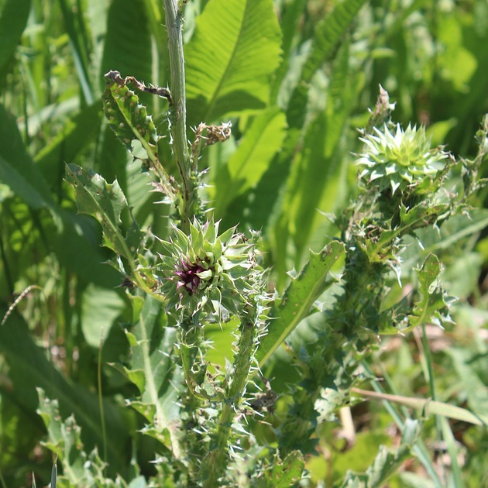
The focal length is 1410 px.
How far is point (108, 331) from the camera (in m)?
0.89
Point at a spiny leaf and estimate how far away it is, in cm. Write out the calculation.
Location: (299, 299)
Edges: (259, 363), (337, 242)
Size in pixels = sqrt((337 - 259)**2 + (363 - 242)**2) = 144 px
Physical size ~ 6.9 cm
Depth = focal length * physical size / size in pixels = 1410 * 6.9 / 144 = 67.6 cm
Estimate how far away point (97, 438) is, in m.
0.88
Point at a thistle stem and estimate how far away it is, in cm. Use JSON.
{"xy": [176, 87], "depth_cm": 61.2}
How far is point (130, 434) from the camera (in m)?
0.91
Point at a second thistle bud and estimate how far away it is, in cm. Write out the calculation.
Location: (207, 270)
Edges: (190, 316), (218, 221)
Size in pixels = sqrt((218 - 190)**2 + (316 - 221)**2) = 99 px
Physical size ~ 4.2 cm
Depth = focal length * physical size / size in pixels = 1410 * 4.2 / 99 = 59.8 cm
